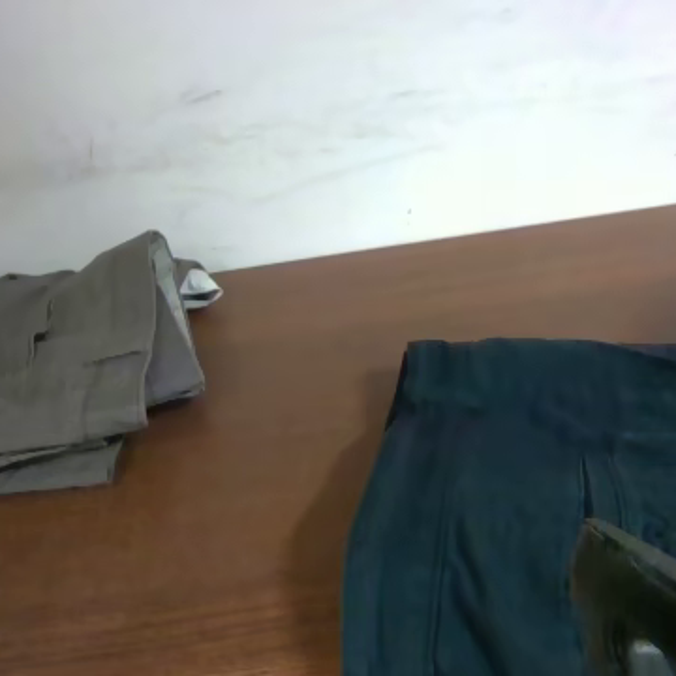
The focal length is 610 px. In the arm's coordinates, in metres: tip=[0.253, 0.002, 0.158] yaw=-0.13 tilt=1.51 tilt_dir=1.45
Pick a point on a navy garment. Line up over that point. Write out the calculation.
Navy garment: pixel (614, 491)
Where the gripper would land: below the picture
Offset right in the picture ≈ 0.147 m
Offset up in the picture ≈ 0.159 m
Picture right, in the arm's axes = (cos(yaw), sin(yaw)) = (cos(-0.13), sin(-0.13)) = (0.992, -0.130)
Picture up, in the arm's axes = (-sin(yaw), cos(yaw)) = (0.130, 0.992)
Move = offset right · picture right + offset up · picture up = 0.147 · (0.992, -0.130) + 0.159 · (0.130, 0.992) = (0.166, 0.139) m
New position = tip + move = (0.253, 0.002) + (0.166, 0.139) = (0.419, 0.141) m
Distance to move = √(0.166² + 0.139²) = 0.217 m
Lined up before moving (within 0.02 m)? 0.217 ≥ 0.02, so no
